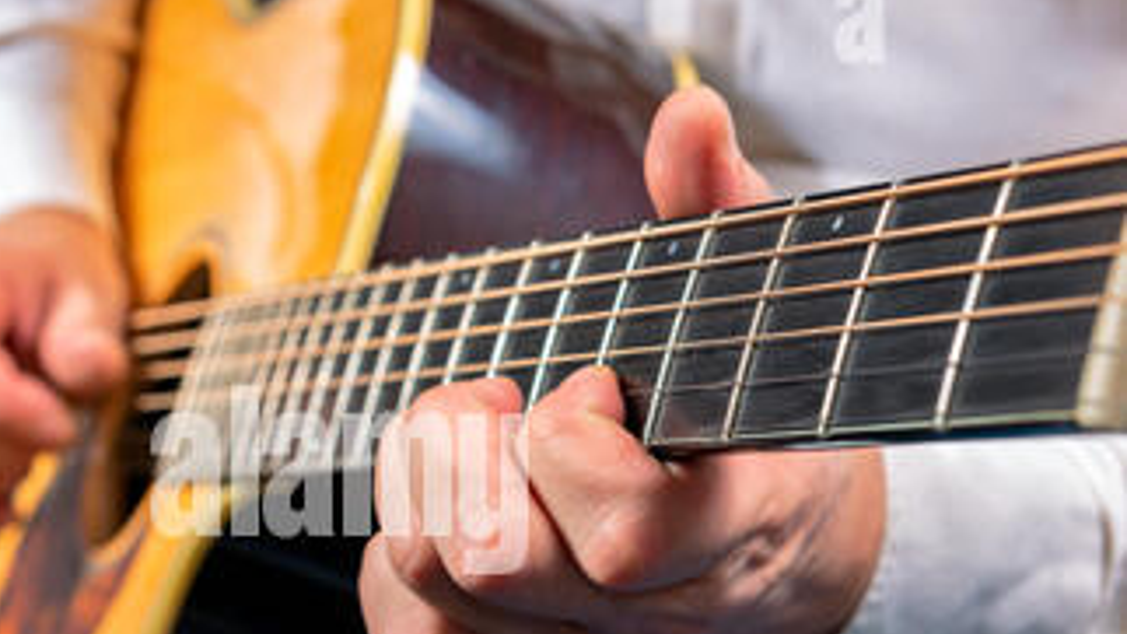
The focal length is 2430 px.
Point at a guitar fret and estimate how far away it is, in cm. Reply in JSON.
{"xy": [967, 306], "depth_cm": 44.9}
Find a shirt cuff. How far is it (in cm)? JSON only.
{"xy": [960, 597], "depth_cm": 61.9}
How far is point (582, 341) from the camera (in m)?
0.529
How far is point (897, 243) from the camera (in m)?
0.469
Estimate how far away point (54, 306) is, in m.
0.856
